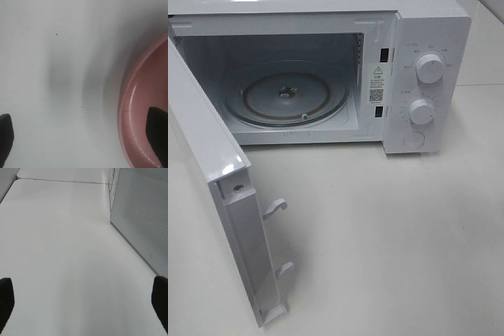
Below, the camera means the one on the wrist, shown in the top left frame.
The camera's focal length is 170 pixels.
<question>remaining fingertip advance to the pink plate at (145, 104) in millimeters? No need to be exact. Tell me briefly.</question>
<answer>The pink plate at (145, 104): 56 mm.</answer>
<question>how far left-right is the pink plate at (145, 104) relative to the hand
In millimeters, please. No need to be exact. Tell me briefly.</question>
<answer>It comes to 73 mm right.</answer>
